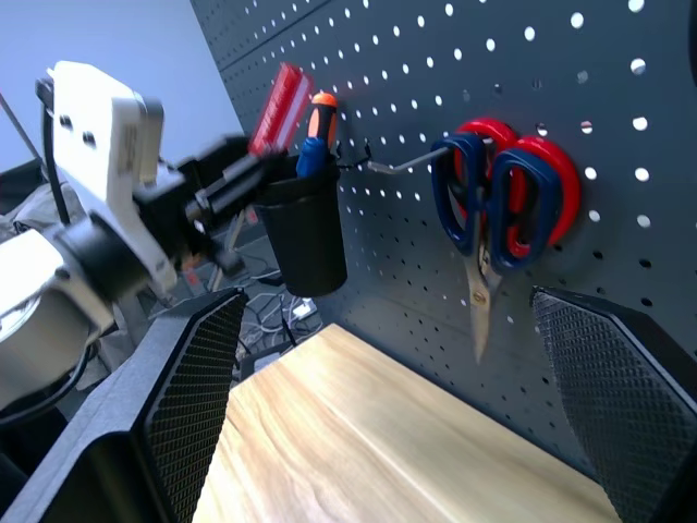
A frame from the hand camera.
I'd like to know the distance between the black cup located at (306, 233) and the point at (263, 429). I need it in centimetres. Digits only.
28.9
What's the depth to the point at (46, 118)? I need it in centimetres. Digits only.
19.5
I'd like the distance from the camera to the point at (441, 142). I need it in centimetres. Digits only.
23.4
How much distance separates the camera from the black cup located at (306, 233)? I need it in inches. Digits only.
13.1
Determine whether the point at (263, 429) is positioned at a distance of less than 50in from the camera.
yep
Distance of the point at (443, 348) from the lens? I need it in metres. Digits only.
0.421
